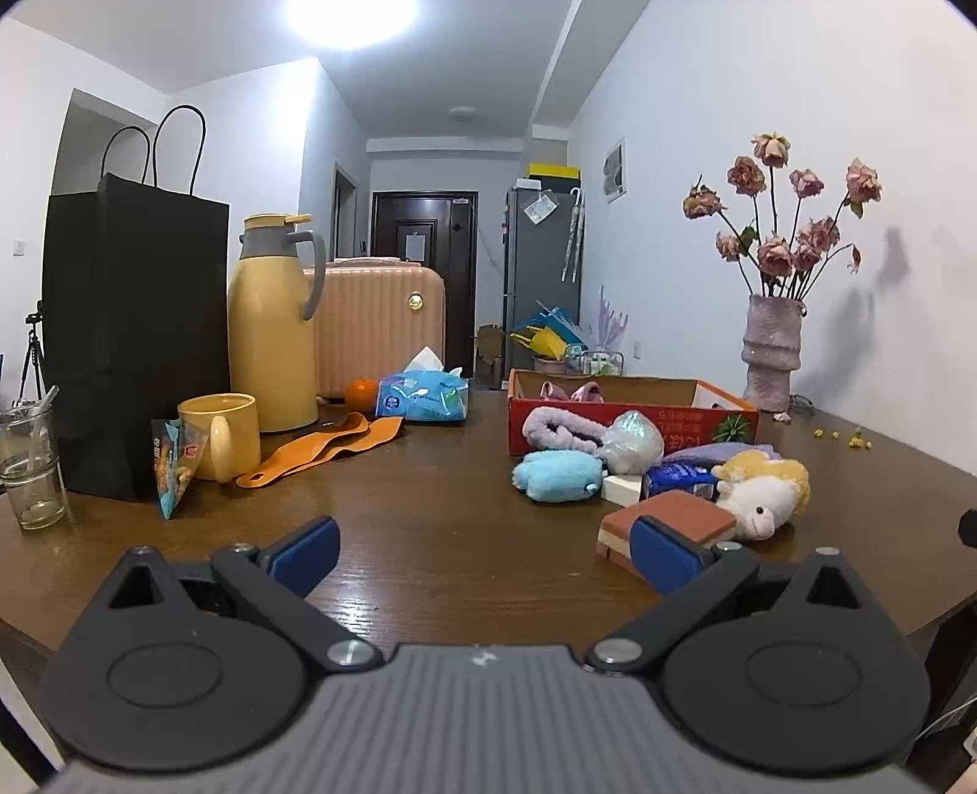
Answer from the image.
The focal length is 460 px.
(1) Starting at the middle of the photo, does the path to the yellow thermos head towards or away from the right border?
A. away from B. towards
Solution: A. away from
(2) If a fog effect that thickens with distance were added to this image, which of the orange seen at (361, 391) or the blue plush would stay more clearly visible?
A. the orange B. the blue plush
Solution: B. the blue plush
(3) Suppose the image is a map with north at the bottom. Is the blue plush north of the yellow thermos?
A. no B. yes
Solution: B. yes
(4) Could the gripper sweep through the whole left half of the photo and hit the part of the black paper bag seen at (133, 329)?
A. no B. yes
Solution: B. yes
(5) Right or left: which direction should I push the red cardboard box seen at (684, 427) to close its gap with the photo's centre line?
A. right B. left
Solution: B. left
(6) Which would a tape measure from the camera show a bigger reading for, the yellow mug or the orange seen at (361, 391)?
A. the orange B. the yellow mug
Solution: A. the orange
